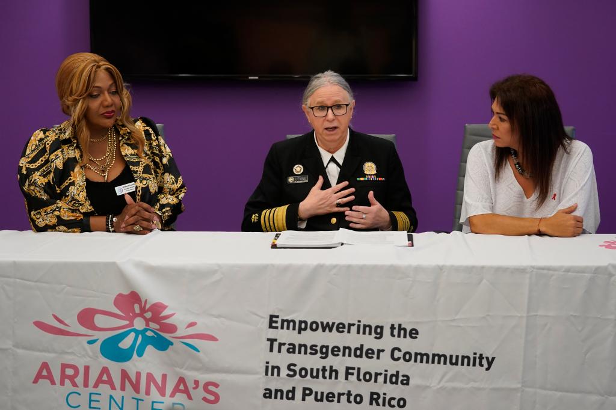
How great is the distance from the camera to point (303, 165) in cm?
268

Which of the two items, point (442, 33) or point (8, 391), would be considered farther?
point (442, 33)

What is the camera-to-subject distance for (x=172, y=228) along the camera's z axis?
2676 mm

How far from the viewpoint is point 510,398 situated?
1763 millimetres

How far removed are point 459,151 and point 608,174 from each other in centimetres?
95

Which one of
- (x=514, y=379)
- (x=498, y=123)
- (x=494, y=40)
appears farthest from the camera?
(x=494, y=40)

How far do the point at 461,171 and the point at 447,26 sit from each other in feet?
3.79

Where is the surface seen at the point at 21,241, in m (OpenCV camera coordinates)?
(-0.93, 0.12, 2.09)

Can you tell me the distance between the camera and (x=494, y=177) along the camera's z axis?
253cm

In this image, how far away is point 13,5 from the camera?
4.27m

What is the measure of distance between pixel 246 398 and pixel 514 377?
2.44ft

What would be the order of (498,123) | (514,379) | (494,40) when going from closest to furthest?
1. (514,379)
2. (498,123)
3. (494,40)

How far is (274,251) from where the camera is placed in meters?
1.95

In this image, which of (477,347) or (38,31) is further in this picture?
(38,31)

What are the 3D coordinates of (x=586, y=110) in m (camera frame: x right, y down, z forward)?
(1.77, -0.60, 4.09)

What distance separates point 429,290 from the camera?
70.4 inches

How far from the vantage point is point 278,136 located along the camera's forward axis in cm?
429

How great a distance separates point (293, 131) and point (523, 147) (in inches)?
81.4

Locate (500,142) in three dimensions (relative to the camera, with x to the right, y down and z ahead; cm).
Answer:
(74, -24, 246)

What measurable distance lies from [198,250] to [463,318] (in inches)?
31.7

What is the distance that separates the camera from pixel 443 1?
13.4ft

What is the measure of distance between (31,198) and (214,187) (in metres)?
2.02
